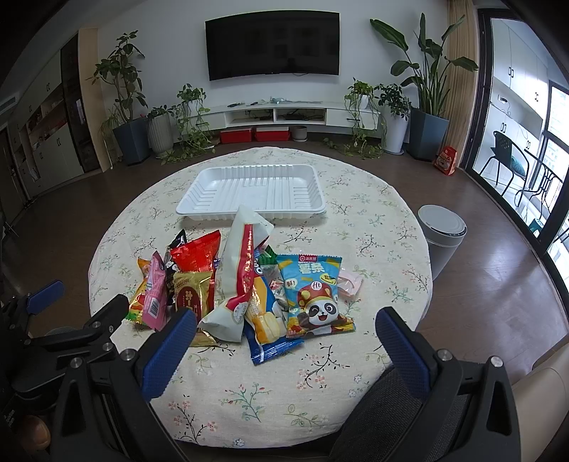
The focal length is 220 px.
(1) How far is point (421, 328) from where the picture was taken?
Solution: Estimated at 29.2 inches.
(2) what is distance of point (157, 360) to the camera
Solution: About 2.5 inches.
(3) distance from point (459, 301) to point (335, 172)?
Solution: Around 35.8 inches, point to point.
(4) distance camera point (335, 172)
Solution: That's 21.1 inches.
